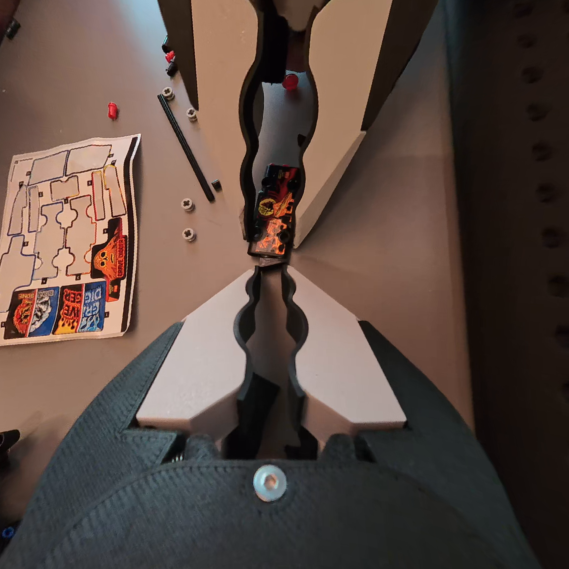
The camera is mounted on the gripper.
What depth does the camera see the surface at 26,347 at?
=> roughly 16.0 cm
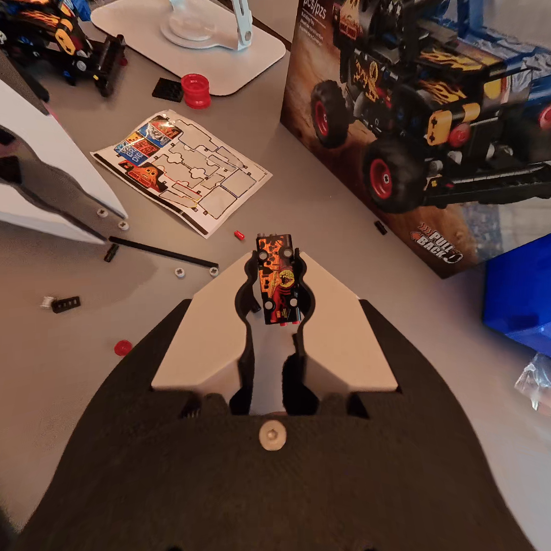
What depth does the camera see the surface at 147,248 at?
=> roughly 20.0 cm
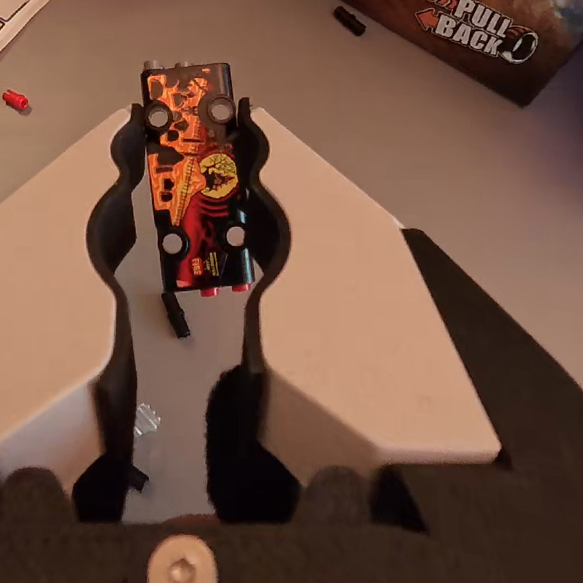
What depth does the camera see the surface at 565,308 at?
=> roughly 22.6 cm
